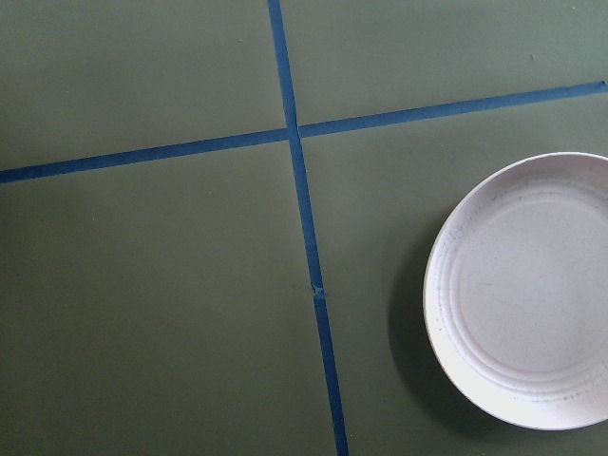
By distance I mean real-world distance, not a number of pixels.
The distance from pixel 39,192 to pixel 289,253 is 21.0 cm.
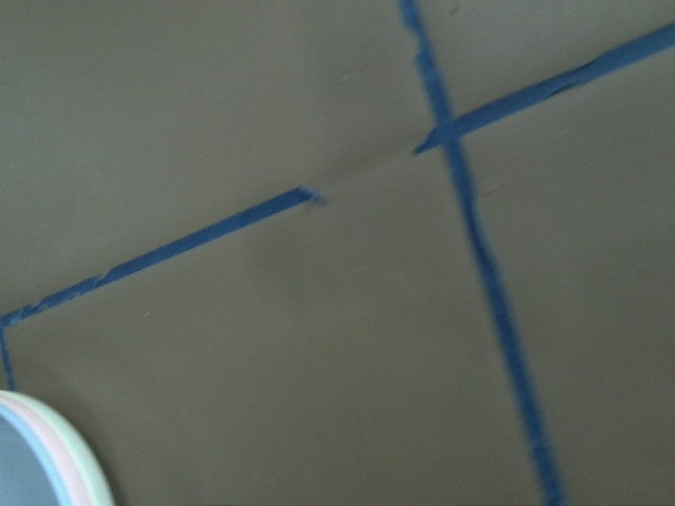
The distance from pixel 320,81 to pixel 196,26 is 9.8 cm.
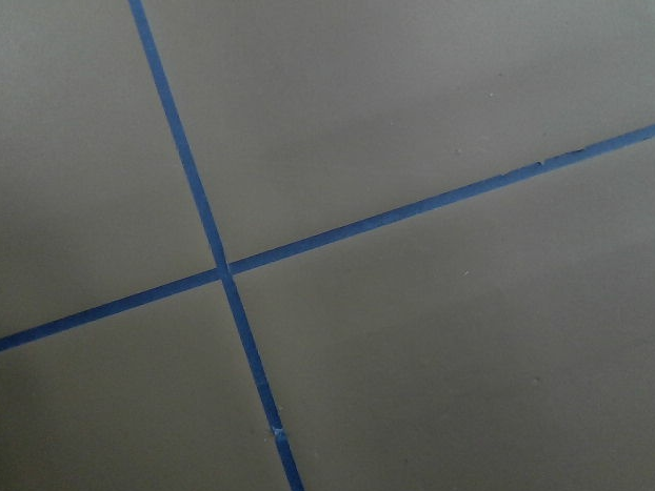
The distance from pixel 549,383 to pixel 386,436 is 13.2 cm.
